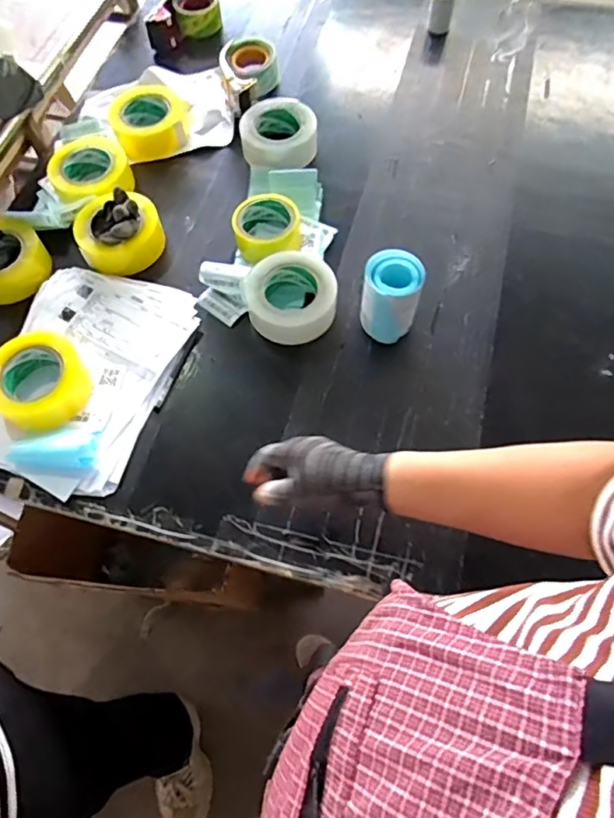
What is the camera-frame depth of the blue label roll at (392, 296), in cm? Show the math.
Edges: (403, 249), (376, 342)
True size parallel to the image plane: about 13.2 cm
Apparent size = sqrt((403 - 376)^2 + (342 - 249)^2) = 97 px
Focal length: about 540 px
Depth = focal length * true size / apparent size = 540 * 13.2 / 97 = 73.5 cm
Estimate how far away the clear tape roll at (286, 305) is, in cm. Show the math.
Edges: (242, 298), (337, 298)
True size parallel to the image plane: about 13.4 cm
Apparent size = 337 - 242 = 95 px
Depth = focal length * true size / apparent size = 540 * 13.4 / 95 = 76.2 cm
